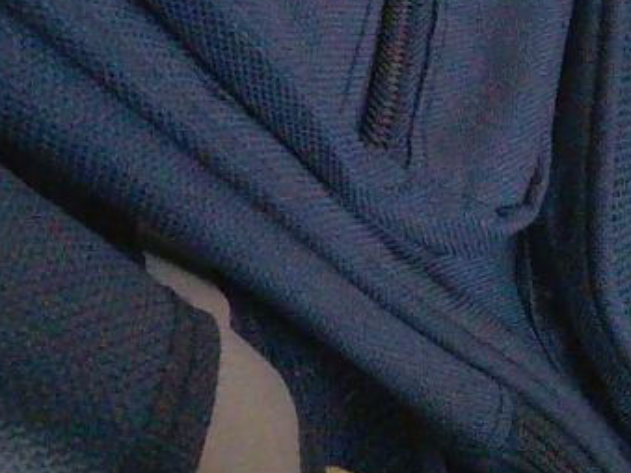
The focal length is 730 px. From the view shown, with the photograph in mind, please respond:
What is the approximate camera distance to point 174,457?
0.204 feet

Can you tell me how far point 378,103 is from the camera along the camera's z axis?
127 mm

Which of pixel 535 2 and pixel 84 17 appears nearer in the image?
pixel 84 17

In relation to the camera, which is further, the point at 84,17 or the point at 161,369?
the point at 84,17

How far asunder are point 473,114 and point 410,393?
57mm

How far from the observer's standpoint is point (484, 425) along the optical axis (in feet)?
0.401

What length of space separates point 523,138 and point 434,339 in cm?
5.0

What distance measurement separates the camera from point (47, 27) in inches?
3.18

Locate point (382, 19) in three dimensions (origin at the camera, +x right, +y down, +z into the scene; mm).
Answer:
(12, -40, 136)

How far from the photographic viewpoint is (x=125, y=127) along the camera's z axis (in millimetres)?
86

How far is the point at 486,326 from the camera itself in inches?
4.97

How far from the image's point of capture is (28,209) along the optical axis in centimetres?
6.3

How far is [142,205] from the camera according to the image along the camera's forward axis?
0.088 m

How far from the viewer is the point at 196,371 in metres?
0.066

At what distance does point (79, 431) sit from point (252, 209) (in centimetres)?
4.5

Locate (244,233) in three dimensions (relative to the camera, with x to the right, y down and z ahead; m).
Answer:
(-0.009, 0.000, 0.096)

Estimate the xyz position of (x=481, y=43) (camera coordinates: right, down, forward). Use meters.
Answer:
(0.033, -0.039, 0.147)

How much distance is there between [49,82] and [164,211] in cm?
2.0

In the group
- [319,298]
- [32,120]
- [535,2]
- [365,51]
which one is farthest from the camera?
[535,2]

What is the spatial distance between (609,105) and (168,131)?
113mm

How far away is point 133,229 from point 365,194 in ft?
0.128

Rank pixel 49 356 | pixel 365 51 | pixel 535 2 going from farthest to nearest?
pixel 535 2 → pixel 365 51 → pixel 49 356

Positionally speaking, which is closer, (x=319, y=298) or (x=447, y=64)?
(x=319, y=298)
